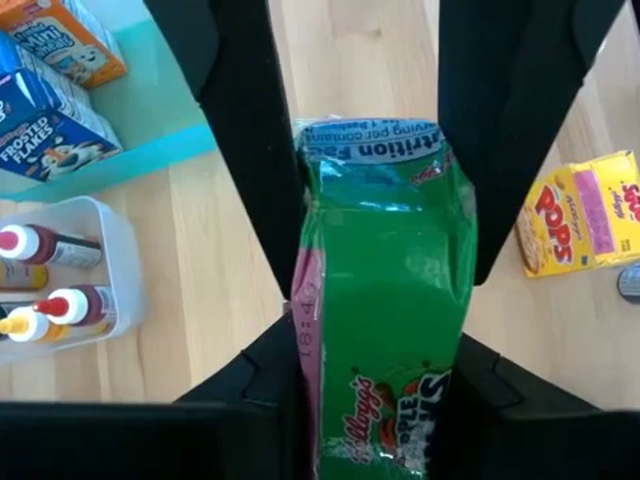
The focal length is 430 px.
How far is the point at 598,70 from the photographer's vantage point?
40.9cm

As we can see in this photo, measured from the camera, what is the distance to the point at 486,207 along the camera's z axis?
0.223 feet

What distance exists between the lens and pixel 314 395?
2.79 inches

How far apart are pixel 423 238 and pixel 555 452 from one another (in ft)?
0.10

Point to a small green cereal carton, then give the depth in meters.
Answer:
(384,254), 0.063 meters

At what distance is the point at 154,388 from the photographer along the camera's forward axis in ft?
1.35

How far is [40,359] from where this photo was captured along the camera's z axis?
1.401 ft

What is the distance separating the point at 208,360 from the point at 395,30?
14.71 inches

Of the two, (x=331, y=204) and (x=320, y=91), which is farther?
(x=320, y=91)

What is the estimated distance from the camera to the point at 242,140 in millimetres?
61

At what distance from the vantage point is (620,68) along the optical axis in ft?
1.34

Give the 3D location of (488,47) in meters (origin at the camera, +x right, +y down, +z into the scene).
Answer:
(0.025, -0.029, 0.065)

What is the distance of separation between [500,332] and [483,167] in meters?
0.36

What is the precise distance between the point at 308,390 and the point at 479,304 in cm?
35.5

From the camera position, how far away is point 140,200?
0.44 metres

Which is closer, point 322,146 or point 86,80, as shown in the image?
point 322,146

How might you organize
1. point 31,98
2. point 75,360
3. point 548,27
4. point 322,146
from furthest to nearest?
point 75,360, point 31,98, point 322,146, point 548,27

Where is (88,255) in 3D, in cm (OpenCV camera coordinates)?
(-22.5, 1.5, 41.5)
